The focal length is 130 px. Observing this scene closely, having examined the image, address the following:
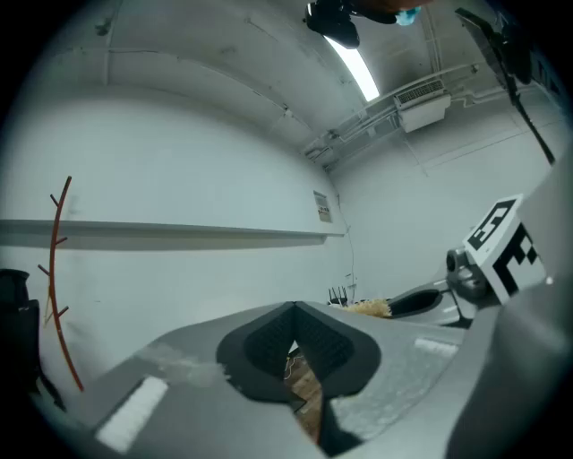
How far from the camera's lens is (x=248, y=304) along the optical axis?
1109 millimetres

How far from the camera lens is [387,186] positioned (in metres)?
1.929

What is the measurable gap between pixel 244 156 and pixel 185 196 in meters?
0.810

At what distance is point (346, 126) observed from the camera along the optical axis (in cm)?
179.7

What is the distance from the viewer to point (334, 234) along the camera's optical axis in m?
2.277

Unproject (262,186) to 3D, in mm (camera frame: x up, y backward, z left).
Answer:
(487, -1410, 291)

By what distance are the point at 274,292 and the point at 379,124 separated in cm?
320.3

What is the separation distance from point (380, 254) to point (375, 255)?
3.75 inches

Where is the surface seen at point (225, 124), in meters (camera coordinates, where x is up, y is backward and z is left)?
(1.259, -1.245, 0.753)

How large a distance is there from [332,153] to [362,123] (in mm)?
811

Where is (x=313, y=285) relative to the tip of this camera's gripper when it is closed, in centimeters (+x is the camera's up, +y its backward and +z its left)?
(-68.5, -164.9, -32.3)

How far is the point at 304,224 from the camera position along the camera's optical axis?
1.728 meters

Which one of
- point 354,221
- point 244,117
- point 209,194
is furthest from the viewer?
point 354,221

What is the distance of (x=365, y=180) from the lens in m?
2.222

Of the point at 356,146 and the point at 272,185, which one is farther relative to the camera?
the point at 356,146

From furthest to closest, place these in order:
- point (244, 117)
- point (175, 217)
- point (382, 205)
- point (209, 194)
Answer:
point (382, 205)
point (244, 117)
point (209, 194)
point (175, 217)

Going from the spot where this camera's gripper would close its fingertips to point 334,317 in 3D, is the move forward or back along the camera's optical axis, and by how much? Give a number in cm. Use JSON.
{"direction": "back", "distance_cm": 3.6}

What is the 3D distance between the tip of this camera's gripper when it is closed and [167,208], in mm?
1078

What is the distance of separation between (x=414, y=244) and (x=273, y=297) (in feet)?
6.890

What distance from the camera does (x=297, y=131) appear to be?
1.864 m

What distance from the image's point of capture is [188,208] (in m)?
0.844

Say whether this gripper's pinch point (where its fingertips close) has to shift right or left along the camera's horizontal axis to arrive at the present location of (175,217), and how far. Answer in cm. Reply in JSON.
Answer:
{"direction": "left", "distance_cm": 79.4}

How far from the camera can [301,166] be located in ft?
6.945

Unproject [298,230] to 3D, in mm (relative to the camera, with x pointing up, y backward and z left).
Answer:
(9, -1610, -108)

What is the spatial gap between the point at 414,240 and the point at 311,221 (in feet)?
5.273

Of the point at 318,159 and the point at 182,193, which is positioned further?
the point at 318,159

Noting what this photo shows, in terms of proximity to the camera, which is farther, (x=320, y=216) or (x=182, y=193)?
(x=320, y=216)
